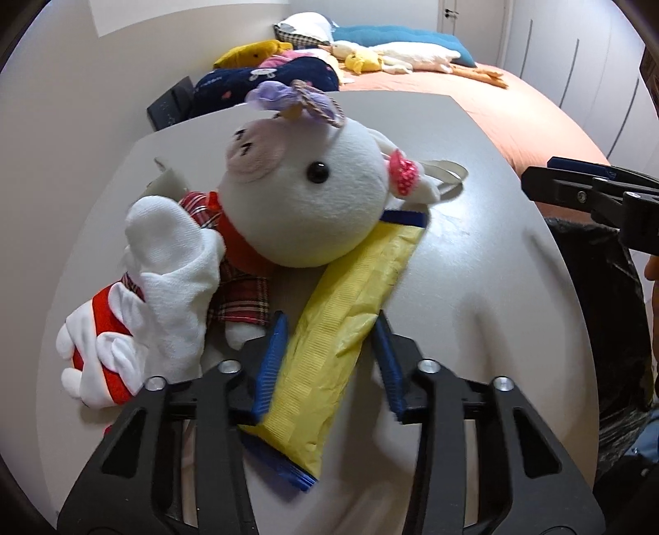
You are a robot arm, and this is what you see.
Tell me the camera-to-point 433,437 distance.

4.9 centimeters

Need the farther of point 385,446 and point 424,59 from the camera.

point 424,59

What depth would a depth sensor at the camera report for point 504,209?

16.2 centimeters

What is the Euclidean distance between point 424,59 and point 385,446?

161.6 centimeters

